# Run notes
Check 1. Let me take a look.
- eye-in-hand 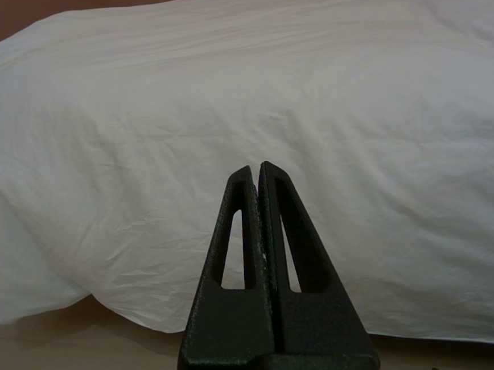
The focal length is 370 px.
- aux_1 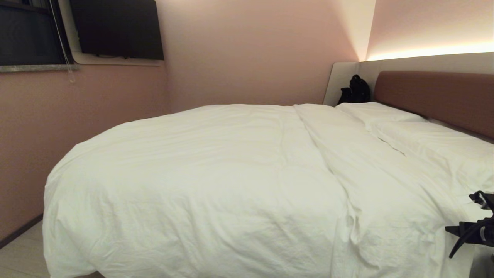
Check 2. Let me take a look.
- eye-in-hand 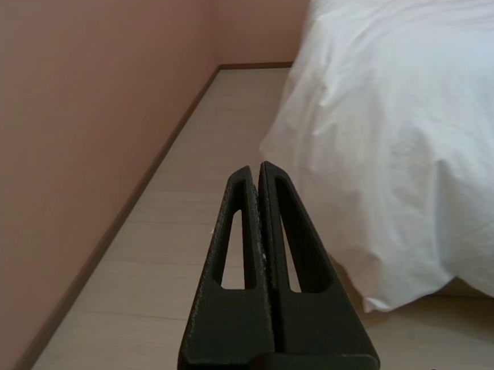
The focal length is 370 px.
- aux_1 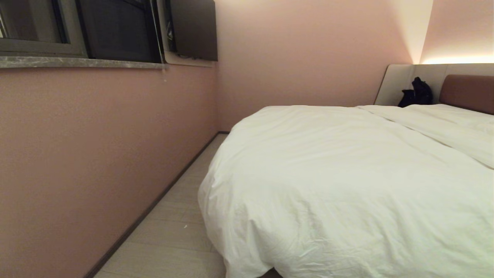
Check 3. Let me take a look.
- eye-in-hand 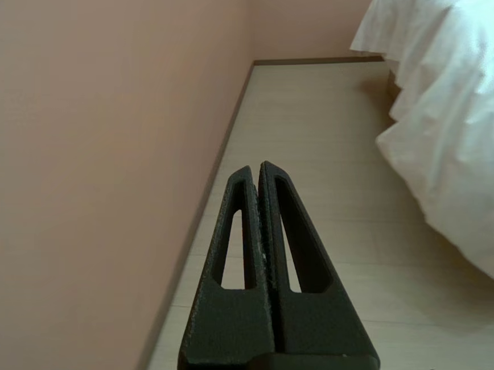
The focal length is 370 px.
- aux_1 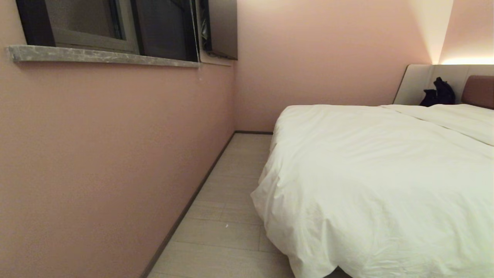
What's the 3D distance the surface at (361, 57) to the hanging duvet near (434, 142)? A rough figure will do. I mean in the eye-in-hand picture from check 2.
Approx. 207 mm
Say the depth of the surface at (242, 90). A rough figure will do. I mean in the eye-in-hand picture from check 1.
Approx. 597 mm
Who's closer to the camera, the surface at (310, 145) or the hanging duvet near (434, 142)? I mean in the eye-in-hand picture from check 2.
The hanging duvet near (434, 142)
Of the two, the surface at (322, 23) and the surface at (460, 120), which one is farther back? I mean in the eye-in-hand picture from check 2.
The surface at (322, 23)
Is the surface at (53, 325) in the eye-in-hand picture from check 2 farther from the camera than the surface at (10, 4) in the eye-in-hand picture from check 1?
No
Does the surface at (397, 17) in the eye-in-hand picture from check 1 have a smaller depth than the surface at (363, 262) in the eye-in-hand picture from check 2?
No
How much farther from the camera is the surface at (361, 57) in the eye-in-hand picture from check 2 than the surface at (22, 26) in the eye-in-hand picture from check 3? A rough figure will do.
277 mm
